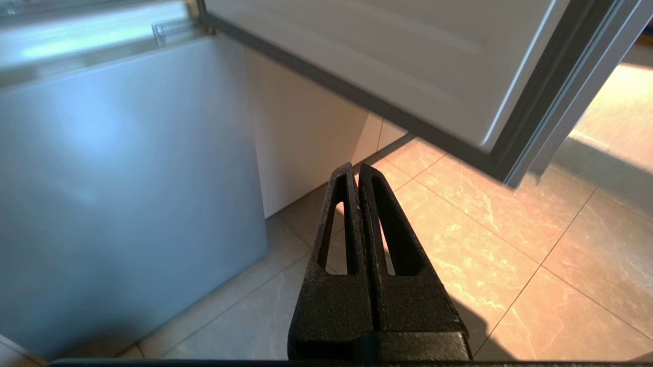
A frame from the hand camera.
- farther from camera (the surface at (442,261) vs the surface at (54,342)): surface at (442,261)
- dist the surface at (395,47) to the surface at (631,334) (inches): 53
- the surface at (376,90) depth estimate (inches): 16
